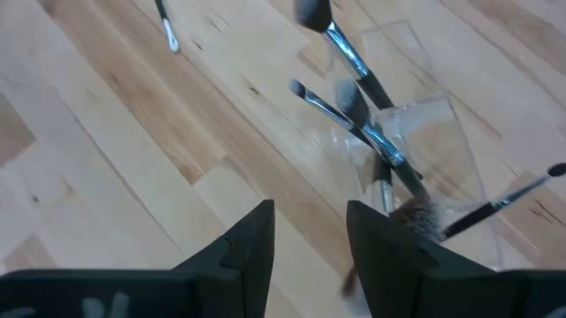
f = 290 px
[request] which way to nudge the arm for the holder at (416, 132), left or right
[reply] right
